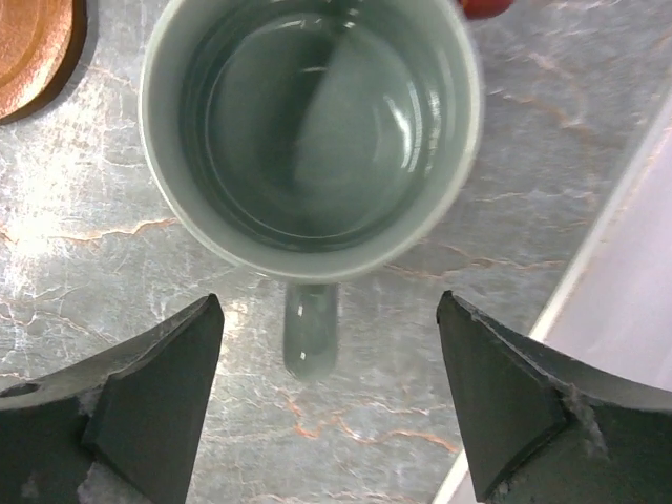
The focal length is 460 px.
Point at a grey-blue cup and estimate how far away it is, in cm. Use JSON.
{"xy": [310, 97], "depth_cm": 20.0}
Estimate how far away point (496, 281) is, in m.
0.235
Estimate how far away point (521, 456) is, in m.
0.082
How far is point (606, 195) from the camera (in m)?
0.230
